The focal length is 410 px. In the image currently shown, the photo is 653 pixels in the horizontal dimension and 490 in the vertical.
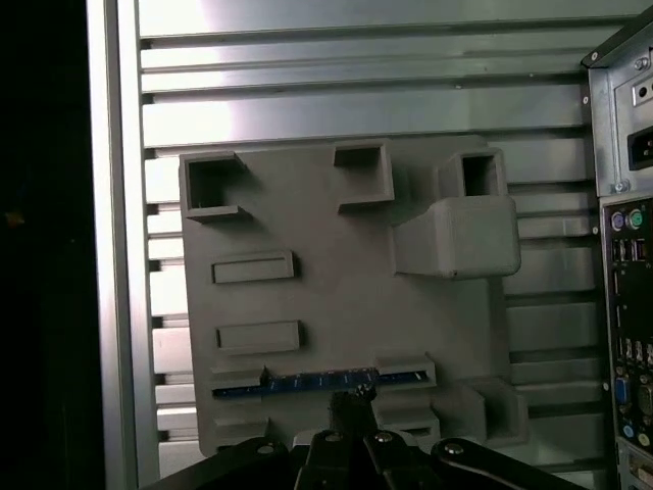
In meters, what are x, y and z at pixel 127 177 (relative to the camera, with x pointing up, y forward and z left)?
(0.052, 0.283, 0.139)

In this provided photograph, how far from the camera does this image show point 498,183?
0.243 metres

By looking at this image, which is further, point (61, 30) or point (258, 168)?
point (61, 30)

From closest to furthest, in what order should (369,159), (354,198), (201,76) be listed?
1. (354,198)
2. (369,159)
3. (201,76)

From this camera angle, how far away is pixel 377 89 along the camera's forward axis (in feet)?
0.942

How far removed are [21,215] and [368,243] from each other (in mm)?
1142

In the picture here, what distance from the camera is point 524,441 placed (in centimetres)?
23.9

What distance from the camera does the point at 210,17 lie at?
0.942ft

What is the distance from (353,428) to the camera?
5.05 inches

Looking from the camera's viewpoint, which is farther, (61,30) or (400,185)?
(61,30)

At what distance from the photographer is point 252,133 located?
285 mm

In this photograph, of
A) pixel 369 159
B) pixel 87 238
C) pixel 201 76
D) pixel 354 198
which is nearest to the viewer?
pixel 354 198

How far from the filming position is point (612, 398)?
27.2 cm

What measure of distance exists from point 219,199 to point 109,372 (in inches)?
5.59

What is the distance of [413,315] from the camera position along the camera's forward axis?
27.6cm

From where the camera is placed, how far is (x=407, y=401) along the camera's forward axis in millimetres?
274

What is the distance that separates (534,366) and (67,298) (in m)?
1.119

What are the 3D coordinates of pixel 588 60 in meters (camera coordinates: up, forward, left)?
(0.133, 0.280, -0.184)

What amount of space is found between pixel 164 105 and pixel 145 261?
4.38 inches

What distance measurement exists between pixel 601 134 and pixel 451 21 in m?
0.132

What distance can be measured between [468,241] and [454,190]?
11.6cm

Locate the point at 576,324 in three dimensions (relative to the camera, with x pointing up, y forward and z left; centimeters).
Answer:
(-5.2, 28.5, -17.9)

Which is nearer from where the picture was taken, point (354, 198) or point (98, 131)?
point (354, 198)
